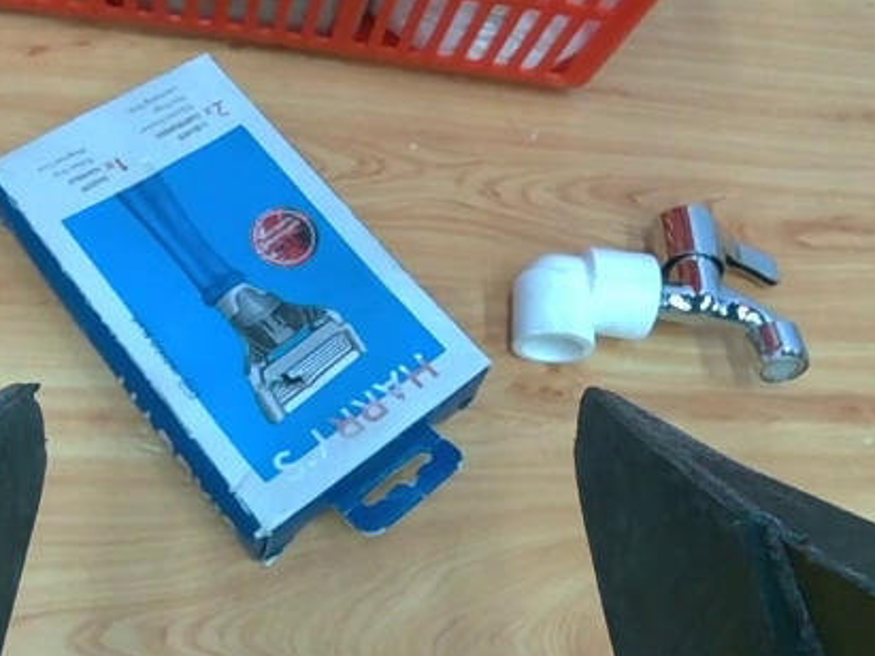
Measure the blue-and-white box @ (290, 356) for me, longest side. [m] 0.208 m.
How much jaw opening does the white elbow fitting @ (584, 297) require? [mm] 60 mm.
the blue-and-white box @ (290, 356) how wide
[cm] 11.6 cm.
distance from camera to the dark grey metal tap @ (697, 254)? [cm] 40.4 cm.
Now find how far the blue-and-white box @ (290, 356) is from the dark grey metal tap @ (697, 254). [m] 0.190 m.
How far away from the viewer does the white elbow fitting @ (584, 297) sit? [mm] 378 mm.
